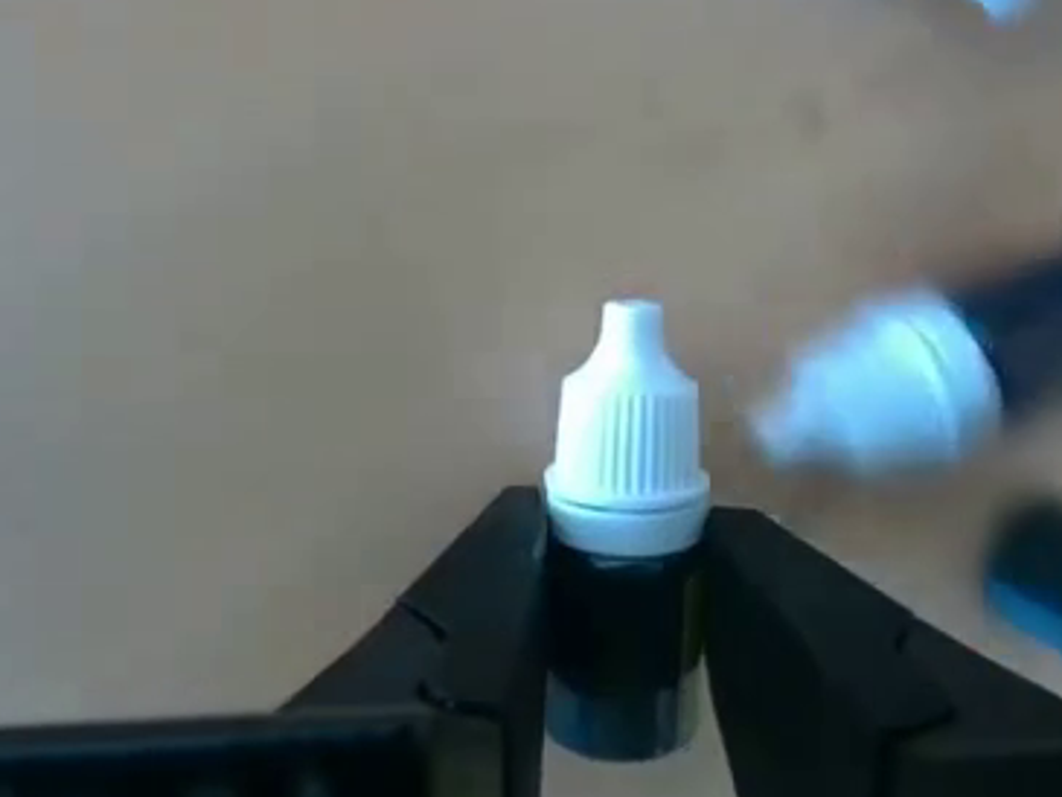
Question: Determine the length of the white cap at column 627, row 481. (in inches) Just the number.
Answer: 1

